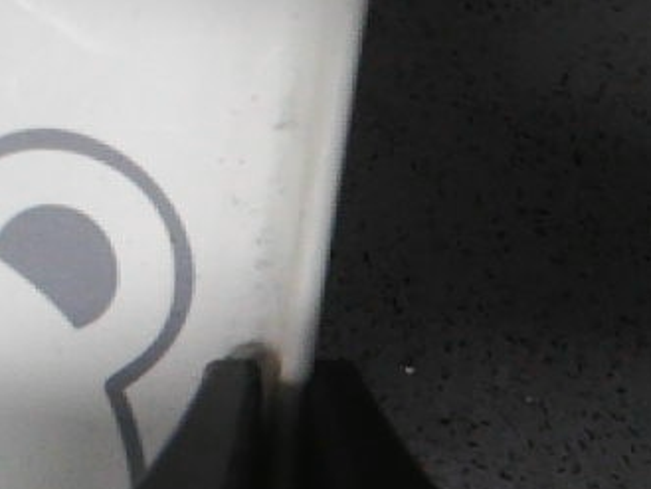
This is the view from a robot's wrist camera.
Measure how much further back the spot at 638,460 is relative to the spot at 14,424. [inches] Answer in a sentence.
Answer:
Taking the spot at 14,424 as the reference, the spot at 638,460 is farther away by 5.0 inches.
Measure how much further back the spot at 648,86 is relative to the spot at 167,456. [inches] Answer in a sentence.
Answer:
Taking the spot at 167,456 as the reference, the spot at 648,86 is farther away by 6.1 inches.
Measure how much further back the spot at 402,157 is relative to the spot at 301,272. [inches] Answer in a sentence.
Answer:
Taking the spot at 301,272 as the reference, the spot at 402,157 is farther away by 4.6 inches.
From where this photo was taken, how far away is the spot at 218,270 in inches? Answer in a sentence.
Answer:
Measured from the camera, the spot at 218,270 is 5.1 inches away.
